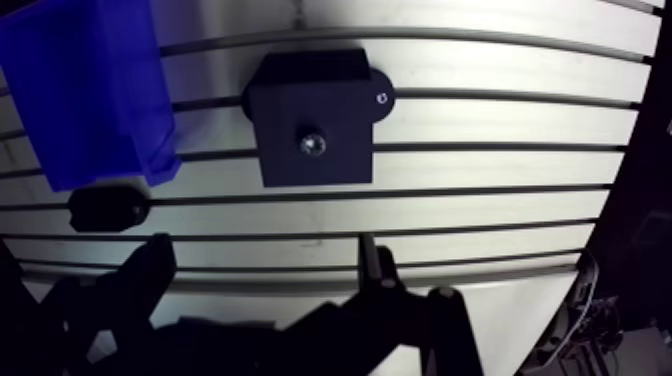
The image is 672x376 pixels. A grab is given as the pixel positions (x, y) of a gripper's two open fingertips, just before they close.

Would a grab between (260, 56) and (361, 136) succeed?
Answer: No

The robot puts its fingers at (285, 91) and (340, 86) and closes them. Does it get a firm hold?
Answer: No

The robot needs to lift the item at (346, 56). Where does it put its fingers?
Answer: [[250, 124], [382, 118]]

